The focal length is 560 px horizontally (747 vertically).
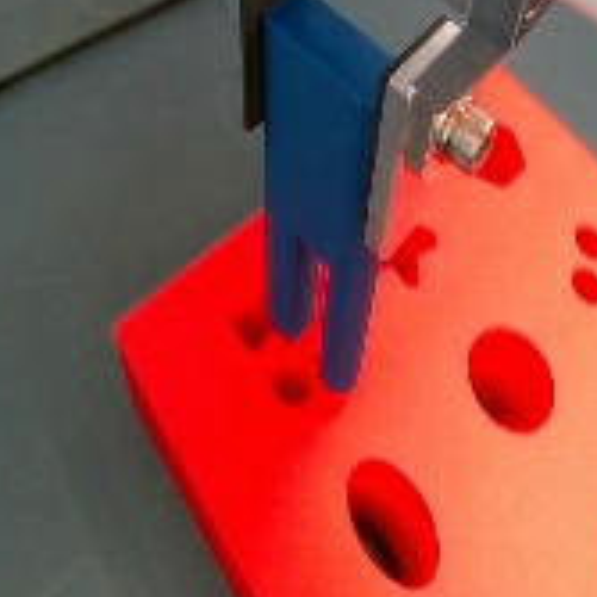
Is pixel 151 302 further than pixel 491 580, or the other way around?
pixel 151 302

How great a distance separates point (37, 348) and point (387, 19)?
0.278 metres

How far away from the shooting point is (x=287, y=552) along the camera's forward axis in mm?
188

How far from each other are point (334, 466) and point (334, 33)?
117mm

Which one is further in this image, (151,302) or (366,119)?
(151,302)

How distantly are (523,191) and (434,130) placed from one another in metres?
0.182

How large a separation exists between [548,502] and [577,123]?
9.10 inches

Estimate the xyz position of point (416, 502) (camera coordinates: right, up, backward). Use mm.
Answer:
(42, -55, -203)

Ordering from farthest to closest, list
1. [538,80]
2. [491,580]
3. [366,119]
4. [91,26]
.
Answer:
[538,80], [91,26], [491,580], [366,119]

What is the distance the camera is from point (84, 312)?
27.1cm

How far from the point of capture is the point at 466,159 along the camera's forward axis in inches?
4.09

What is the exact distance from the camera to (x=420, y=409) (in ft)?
0.703

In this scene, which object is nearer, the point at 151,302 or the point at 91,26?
the point at 151,302

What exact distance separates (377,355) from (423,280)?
0.117ft

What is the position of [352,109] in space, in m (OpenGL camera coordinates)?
(0.012, 0.031, -0.120)

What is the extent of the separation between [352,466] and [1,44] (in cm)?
27.3

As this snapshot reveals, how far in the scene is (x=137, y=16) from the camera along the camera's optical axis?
360mm

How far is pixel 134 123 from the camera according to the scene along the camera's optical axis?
0.324 meters

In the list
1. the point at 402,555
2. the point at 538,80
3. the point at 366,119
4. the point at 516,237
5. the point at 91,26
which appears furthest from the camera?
the point at 538,80

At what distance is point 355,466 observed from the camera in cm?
20.4

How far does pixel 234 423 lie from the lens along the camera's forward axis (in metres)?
0.204

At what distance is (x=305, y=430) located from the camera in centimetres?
20.6

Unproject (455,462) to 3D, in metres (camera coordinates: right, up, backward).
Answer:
(0.057, -0.045, -0.207)
